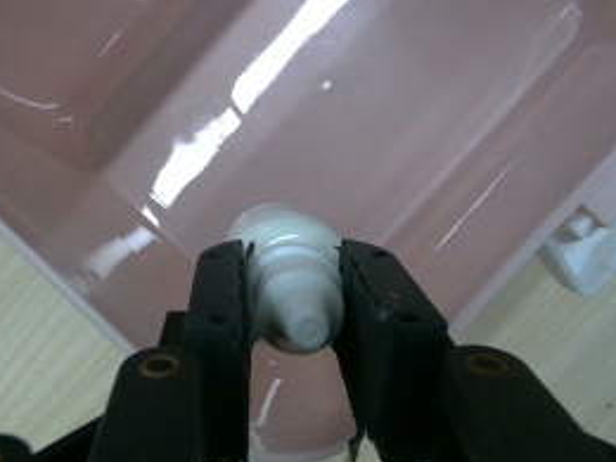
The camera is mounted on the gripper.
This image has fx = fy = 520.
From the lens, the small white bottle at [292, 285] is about 9.3 centimetres away.
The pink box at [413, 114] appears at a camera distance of 24.5 centimetres.
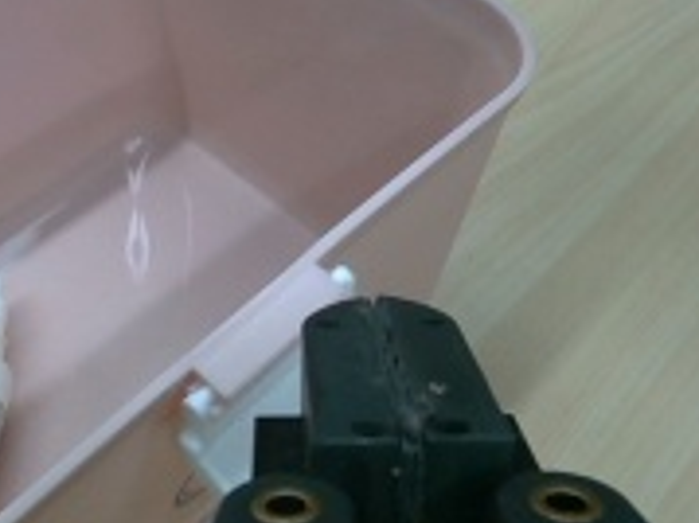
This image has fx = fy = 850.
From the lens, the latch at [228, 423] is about 13.9 centimetres away.
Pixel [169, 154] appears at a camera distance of 34.5 centimetres.
